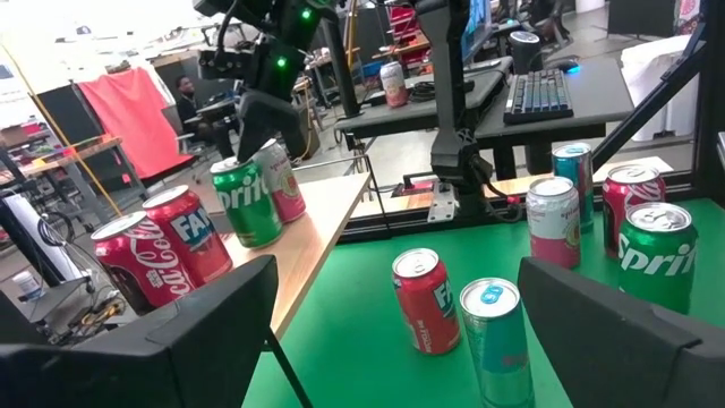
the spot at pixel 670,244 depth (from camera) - 0.35 meters
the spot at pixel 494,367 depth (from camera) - 0.33 meters
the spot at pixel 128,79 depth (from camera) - 4.73 meters
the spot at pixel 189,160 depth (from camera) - 5.09 meters
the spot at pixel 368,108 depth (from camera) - 1.22 meters
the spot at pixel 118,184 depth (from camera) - 4.02 meters
